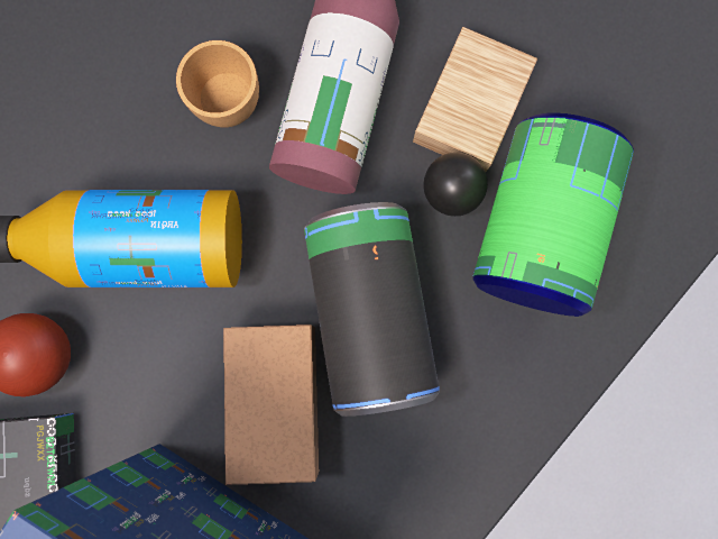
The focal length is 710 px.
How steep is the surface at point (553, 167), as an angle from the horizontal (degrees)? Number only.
22
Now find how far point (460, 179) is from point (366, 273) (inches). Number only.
4
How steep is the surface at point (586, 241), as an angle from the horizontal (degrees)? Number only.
25
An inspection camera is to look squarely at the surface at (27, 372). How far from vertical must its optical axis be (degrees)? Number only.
37
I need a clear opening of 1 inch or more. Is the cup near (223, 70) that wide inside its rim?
yes
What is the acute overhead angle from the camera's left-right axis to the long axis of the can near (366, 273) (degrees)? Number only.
80
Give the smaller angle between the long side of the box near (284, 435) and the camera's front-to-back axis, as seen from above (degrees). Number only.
2
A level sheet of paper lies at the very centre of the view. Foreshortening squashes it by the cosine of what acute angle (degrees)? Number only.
7
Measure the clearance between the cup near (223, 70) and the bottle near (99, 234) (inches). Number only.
2
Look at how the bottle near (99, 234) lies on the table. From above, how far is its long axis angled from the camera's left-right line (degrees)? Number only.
0
